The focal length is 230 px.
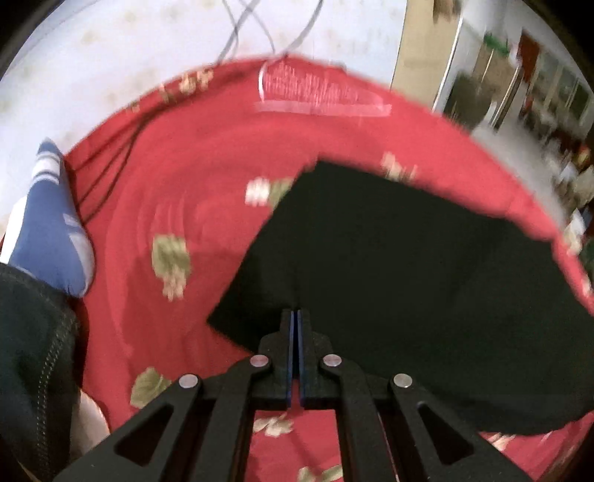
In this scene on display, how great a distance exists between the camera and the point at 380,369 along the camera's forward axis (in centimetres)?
13.1

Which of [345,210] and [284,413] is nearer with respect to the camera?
[284,413]

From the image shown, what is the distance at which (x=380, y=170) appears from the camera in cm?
19.9

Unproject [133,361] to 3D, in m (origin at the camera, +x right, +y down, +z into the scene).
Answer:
(-0.119, 0.080, 0.126)

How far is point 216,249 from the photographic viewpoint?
163mm

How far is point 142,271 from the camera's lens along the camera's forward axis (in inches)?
6.13

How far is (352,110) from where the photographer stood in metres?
0.25

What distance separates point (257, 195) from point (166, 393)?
160 mm

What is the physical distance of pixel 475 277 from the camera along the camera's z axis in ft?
0.50

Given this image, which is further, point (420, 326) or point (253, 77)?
point (253, 77)

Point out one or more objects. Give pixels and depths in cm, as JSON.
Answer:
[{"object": "red flowered bedspread", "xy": [185, 167], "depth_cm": 19.8}]

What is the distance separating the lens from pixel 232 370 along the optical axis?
2.76 inches

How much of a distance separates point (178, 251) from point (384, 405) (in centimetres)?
16.7

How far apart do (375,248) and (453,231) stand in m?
0.09

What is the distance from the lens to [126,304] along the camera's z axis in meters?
0.14

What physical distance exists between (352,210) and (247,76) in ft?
0.91

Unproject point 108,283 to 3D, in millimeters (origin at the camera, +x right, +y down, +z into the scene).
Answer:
(-160, 25, 151)

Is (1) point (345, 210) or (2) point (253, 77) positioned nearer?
(1) point (345, 210)
